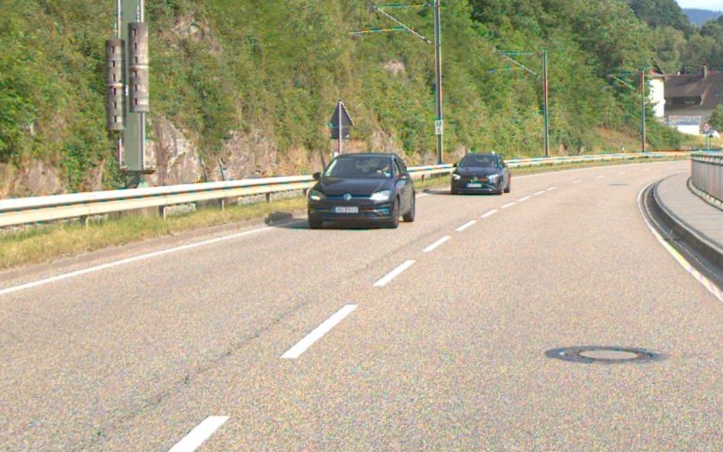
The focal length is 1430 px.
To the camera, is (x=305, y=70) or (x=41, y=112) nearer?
(x=41, y=112)

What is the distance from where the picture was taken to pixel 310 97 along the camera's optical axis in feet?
226

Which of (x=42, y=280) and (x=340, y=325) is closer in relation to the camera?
(x=340, y=325)

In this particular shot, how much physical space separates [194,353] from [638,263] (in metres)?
10.3

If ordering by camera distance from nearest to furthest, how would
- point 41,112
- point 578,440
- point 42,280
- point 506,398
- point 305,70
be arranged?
point 578,440
point 506,398
point 42,280
point 41,112
point 305,70

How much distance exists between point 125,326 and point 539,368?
4.04 m

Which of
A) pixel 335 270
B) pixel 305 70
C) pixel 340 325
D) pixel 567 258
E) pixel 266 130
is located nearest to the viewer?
pixel 340 325

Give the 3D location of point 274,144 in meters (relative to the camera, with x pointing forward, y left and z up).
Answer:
(60.79, 3.61, 3.25)

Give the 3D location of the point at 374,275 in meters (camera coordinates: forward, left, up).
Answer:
(17.99, -0.17, -0.59)

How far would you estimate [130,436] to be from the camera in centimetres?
789

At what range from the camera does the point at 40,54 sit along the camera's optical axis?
128ft

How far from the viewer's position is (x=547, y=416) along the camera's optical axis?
332 inches

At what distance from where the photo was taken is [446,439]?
25.4 feet

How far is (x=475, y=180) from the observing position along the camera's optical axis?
167 ft

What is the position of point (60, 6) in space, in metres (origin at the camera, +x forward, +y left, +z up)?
(46.16, 9.40, 6.61)

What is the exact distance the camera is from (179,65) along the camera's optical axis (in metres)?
54.2

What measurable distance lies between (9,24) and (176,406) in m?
29.8

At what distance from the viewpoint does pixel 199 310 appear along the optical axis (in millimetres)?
13849

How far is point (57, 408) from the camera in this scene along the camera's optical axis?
8.83 meters

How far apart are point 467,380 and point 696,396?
5.09 ft

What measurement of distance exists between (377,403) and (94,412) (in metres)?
1.66

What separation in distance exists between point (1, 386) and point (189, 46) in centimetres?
4592

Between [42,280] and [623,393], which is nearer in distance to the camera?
[623,393]
